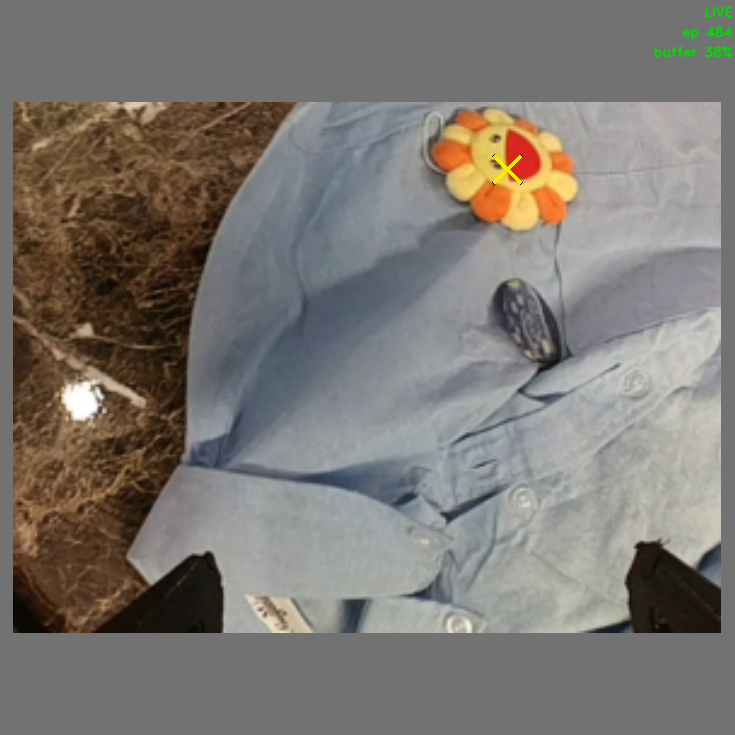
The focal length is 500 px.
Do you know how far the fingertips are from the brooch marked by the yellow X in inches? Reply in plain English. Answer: 7.2 inches in a straight line.
